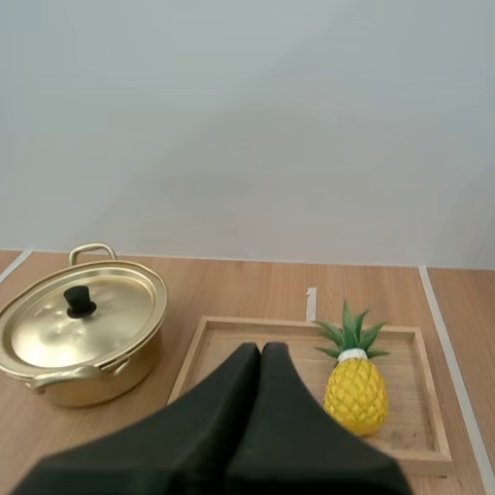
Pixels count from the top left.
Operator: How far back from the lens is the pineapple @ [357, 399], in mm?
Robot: Approx. 341 mm
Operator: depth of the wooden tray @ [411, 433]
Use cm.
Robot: Approx. 37.2 cm
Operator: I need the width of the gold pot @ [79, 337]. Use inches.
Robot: Approx. 6.8 in
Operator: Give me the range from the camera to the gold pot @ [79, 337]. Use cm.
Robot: Approx. 38.0 cm
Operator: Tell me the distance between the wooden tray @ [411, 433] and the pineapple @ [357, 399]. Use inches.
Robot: Approx. 3.1 in
